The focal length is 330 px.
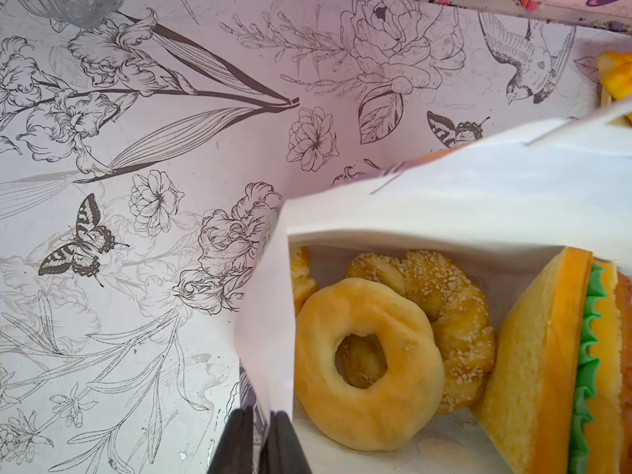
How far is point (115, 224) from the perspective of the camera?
0.311 metres

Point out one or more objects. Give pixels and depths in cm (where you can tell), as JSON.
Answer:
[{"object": "sandwich", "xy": [582, 385], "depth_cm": 17.1}, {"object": "seeded twist", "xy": [453, 304], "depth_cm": 19.9}, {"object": "ring doughnut", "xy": [367, 365]}]

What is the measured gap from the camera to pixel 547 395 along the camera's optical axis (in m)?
0.167

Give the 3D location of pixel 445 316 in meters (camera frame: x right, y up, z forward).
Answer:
(0.070, -0.042, 0.199)

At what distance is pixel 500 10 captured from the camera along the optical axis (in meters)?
0.418

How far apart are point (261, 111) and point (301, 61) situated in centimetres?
6.9

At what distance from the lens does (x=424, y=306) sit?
0.659 feet

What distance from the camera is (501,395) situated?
0.191m

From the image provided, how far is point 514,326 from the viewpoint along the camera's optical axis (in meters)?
0.205

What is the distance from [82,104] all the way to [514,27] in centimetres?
47.9

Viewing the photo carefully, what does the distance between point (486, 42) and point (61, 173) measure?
479 mm

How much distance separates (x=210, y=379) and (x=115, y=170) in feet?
0.729

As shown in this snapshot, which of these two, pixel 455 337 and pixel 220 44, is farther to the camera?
pixel 220 44

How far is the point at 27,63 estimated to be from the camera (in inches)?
12.11

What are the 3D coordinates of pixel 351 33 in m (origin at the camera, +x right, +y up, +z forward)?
(0.035, 0.210, 0.378)

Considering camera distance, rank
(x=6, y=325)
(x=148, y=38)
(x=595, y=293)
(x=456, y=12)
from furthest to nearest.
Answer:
1. (x=456, y=12)
2. (x=148, y=38)
3. (x=6, y=325)
4. (x=595, y=293)

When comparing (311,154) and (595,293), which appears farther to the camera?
(311,154)

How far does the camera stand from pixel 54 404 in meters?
0.285
